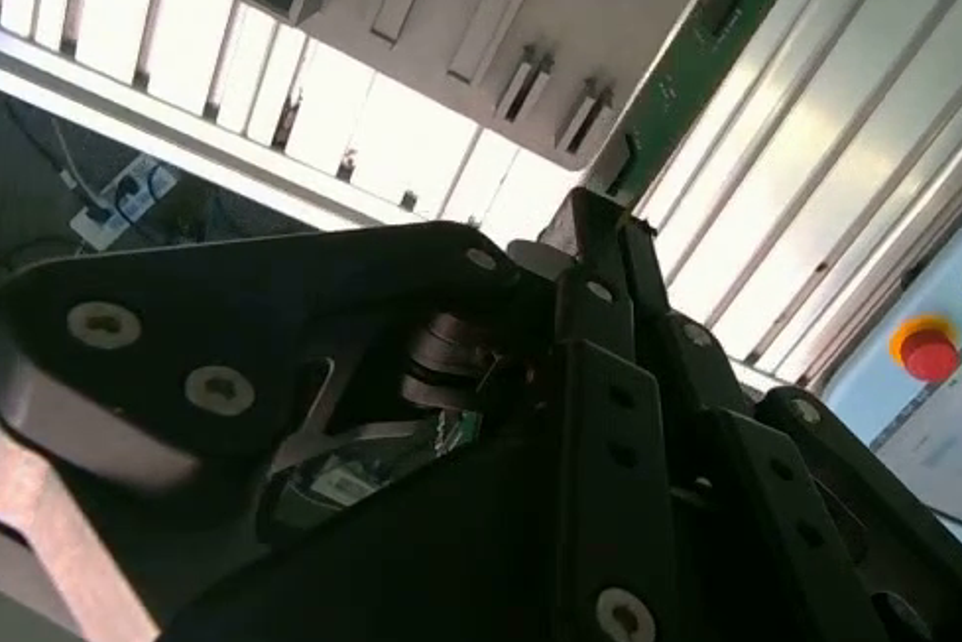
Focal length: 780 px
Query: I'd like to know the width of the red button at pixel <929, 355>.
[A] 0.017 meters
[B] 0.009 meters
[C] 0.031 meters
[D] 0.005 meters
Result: C
